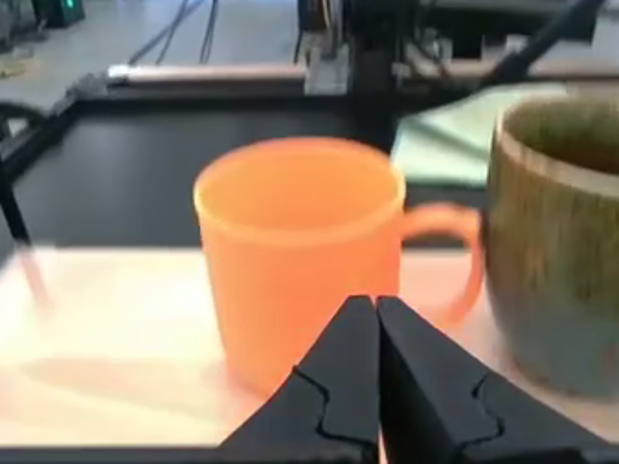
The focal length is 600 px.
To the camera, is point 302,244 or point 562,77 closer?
point 302,244

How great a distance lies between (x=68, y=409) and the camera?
244 millimetres

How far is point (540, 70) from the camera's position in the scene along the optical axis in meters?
0.686

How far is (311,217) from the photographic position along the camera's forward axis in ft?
0.850

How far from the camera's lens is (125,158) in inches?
21.47

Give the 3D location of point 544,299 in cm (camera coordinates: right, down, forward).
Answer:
(7.6, 2.2, 19.0)

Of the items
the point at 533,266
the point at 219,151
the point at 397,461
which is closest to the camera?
the point at 397,461

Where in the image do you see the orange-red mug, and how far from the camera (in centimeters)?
[300, 257], 19.7 centimeters

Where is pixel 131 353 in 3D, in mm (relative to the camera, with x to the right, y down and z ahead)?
(-80, 55, 270)

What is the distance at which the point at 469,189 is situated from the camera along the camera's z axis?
470mm

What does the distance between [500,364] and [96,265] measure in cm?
21.7

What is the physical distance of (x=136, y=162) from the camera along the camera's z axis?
1.774 ft

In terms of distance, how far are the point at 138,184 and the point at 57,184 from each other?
7.1 centimetres

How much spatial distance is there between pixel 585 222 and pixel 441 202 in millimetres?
287

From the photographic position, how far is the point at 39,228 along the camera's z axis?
447 mm

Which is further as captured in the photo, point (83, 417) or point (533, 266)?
point (83, 417)

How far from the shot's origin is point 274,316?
0.215 metres

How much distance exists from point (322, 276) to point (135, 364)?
0.111m
